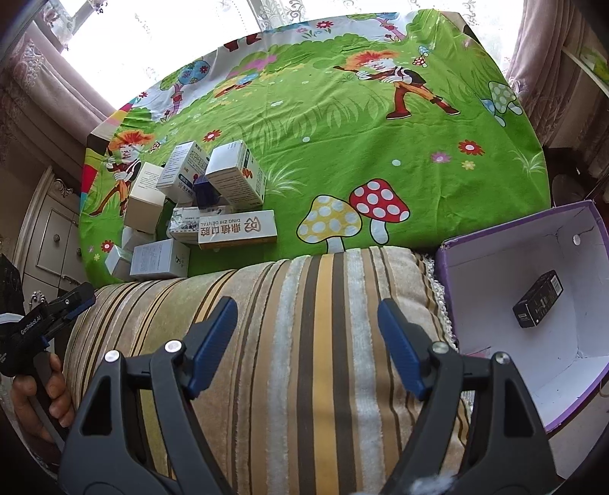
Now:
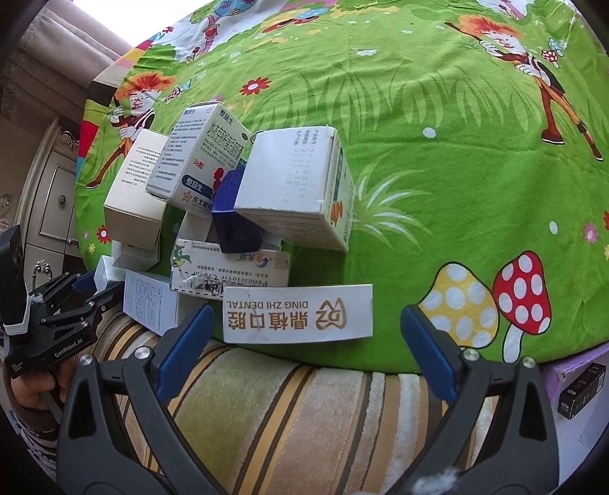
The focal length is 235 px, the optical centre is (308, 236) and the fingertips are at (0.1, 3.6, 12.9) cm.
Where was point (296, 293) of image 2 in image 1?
[234, 216]
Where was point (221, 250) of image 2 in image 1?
[198, 208]
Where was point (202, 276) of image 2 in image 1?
[187, 222]
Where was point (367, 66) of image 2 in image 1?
[276, 112]
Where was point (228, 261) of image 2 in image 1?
[202, 213]
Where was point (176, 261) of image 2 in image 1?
[173, 218]
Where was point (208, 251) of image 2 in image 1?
[191, 210]
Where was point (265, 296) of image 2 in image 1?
[219, 218]
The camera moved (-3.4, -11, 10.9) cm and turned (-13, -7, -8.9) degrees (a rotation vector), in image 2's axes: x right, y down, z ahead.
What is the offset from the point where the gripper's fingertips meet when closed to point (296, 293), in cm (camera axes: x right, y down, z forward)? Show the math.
Same point in image 1: (234, 216)
Lens distortion: small
With the camera's turn undone = (234, 216) rotated by (13, 7, 8.9) degrees = (270, 152)
Shift in y = 152 − 293 = -141 px
Pixels from centre = 152 − 236 = -84 px
Depth = (focal length × move down − pixels from centre × move ahead) ÷ shift = (235 × (-11) − (-84) × 10.9) ÷ (-141) = (-2585 − (-915.6)) ÷ (-141) = -1669.4 ÷ (-141) = 11.8 cm
Right of the camera = (x − centre x) × depth ÷ focal length = (296 − 308) × 11.8 ÷ 235 = -0.6 cm
Down from the camera = (y − centre y) × depth ÷ focal length = (293 − 236) × 11.8 ÷ 235 = 2.9 cm
Offset = (right, down, depth) − fingertips = (-0.6, 2.9, 11.8) − (0.1, 3.6, 12.9) = (-0.7, -0.7, -1.1) cm
Between the fingers? yes
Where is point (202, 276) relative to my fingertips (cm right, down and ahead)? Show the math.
Same point in image 1: (187, 222)
Lens distortion: too large to triangulate
Estimated depth ≈ 12.6 cm
Right of the camera ≈ -6.2 cm
Down from the camera ≈ 2.3 cm
Offset = (right, down, depth) − fingertips = (-6.2, 2.3, 12.6) − (0.1, 3.6, 12.9) = (-6.3, -1.3, -0.3) cm
Between the fingers? no
